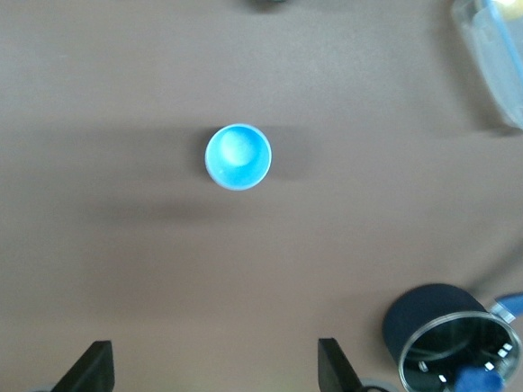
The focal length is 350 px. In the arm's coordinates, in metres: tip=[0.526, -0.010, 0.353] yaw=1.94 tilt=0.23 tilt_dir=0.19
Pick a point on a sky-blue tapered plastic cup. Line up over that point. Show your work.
Sky-blue tapered plastic cup: pixel (238, 152)
Where the gripper would land: (238, 186)
Offset right in the picture ≈ 0.000 m
Offset up in the picture ≈ 0.036 m
Picture right, in the arm's axes = (cos(yaw), sin(yaw)) = (cos(1.94), sin(1.94)) = (-0.361, 0.933)
Picture up, in the arm's axes = (-sin(yaw), cos(yaw)) = (-0.933, -0.361)
Move = offset right * picture right + offset up * picture up = 0.000 * (-0.361, 0.933) + 0.036 * (-0.933, -0.361) = (-0.034, -0.013) m
Target = tip + move = (0.526, -0.010) + (-0.034, -0.013) = (0.492, -0.023) m
Distance to move = sqrt((-0.034)^2 + (-0.013)^2) = 0.036 m
Lined up before the move (within 0.02 m)? 0.036 >= 0.02, so no
